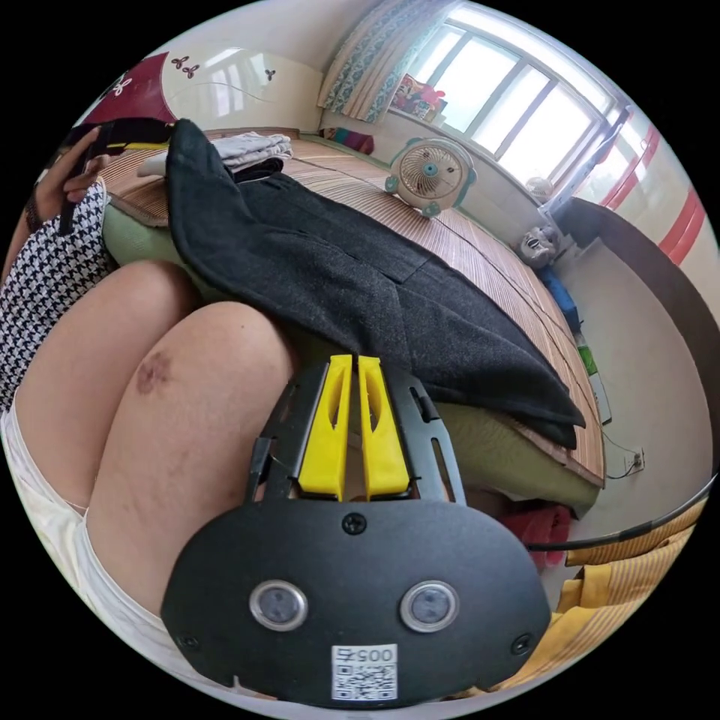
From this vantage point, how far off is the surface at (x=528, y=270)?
1.082 meters
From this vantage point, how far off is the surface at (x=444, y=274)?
0.426 meters
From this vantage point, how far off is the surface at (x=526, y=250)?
1.141 meters
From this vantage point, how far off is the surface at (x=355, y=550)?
0.039 meters
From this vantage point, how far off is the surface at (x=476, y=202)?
1.204 meters
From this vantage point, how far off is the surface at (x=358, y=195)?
0.515 meters
